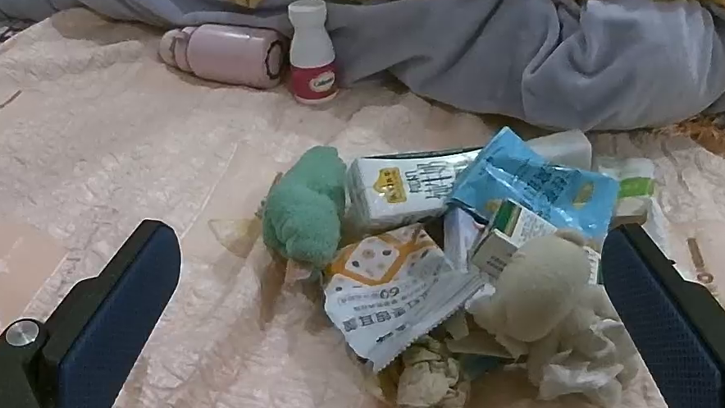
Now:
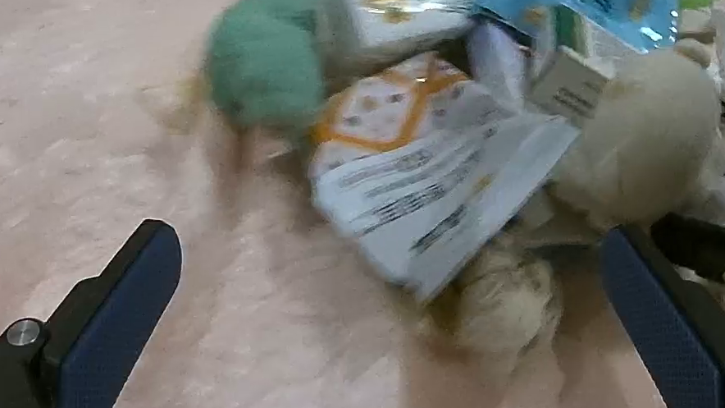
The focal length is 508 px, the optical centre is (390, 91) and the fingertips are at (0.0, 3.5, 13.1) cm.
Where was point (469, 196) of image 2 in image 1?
[413, 315]
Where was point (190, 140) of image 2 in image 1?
[244, 261]
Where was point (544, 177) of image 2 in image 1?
[456, 308]
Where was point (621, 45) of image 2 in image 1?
[546, 228]
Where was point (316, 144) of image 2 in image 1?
[330, 276]
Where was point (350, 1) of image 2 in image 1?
[364, 186]
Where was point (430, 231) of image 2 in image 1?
[388, 333]
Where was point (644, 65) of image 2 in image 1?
[530, 245]
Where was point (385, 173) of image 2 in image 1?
[370, 297]
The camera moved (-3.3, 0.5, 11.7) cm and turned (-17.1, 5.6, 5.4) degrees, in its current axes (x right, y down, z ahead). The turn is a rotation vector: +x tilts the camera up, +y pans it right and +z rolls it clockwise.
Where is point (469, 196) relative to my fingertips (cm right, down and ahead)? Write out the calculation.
Same point in image 1: (413, 315)
Lens distortion: significant, but it mostly cancels in the depth
With the camera's turn undone = (413, 315) rotated by (17.1, -5.6, -5.4) degrees = (376, 150)
Disparity in x = 376 − 469 = -93 px
Pixels from centre = 376 − 390 = -14 px
Depth = (focal length × move right − pixels from centre × move ahead) ÷ disparity = (508 × (-3.3) − (-14) × 11.7) ÷ (-93) = (-1676.4 − (-163.8)) ÷ (-93) = -1512.6 ÷ (-93) = 16.3 cm
Right of the camera = (x − centre x) × depth ÷ focal length = (469 − 390) × 16.3 ÷ 508 = 2.5 cm
Down from the camera = (y − centre y) × depth ÷ focal length = (196 − 91) × 16.3 ÷ 508 = 3.4 cm
Offset = (right, down, depth) − fingertips = (2.5, 3.4, 16.3) − (0.0, 3.5, 13.1) = (2.5, -0.1, 3.2) cm
Between the fingers? no
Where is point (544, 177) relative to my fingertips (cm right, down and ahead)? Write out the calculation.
Same point in image 1: (456, 308)
Lens distortion: significant, but it mostly cancels in the depth
With the camera's turn undone = (456, 308) rotated by (17.1, -5.6, -5.4) degrees = (414, 139)
Disparity in x = 414 − 544 = -130 px
Pixels from centre = 414 − 390 = 24 px
Depth = (focal length × move right − pixels from centre × move ahead) ÷ disparity = (508 × (-3.3) − 24 × 11.7) ÷ (-130) = (-1676.4 − 280.8) ÷ (-130) = -1957.2 ÷ (-130) = 15.1 cm
Right of the camera ≈ 4.8 cm
Down from the camera ≈ 2.7 cm
Offset = (right, down, depth) − fingertips = (4.8, 2.7, 15.1) − (0.0, 3.5, 13.1) = (4.8, -0.8, 2.0) cm
Between the fingers? no
